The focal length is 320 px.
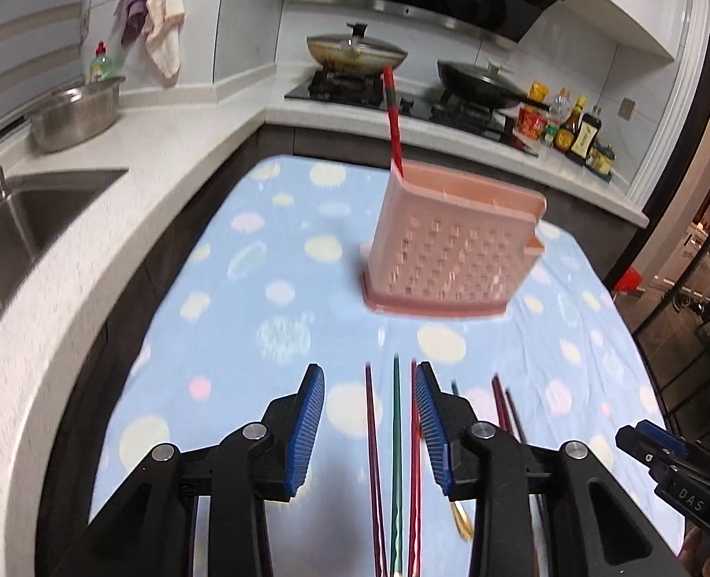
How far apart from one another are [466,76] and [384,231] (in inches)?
31.71

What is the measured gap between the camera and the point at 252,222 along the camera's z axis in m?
0.405

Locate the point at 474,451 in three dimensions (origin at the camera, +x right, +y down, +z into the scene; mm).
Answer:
(31, 42, 71)

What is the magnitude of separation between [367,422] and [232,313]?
164 mm

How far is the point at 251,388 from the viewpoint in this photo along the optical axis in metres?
0.249

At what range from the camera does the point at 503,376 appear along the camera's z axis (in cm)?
30.2

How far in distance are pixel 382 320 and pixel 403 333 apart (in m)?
0.026

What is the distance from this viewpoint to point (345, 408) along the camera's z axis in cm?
25.4

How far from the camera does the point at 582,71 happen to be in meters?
0.891

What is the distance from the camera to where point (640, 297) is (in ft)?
6.254

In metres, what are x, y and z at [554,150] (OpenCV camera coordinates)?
(0.806, -0.564, 1.015)

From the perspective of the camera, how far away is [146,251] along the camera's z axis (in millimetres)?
304

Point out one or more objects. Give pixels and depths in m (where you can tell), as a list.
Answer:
- pink perforated utensil holder [450, 253]: 0.286 m
- sink [22, 222]
- dotted blue tablecloth [244, 315]: 0.298 m

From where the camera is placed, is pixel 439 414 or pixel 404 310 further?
pixel 404 310

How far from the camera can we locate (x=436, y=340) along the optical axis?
1.059ft

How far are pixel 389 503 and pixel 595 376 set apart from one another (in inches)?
12.46

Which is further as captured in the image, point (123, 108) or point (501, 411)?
point (123, 108)

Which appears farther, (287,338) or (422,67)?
(422,67)
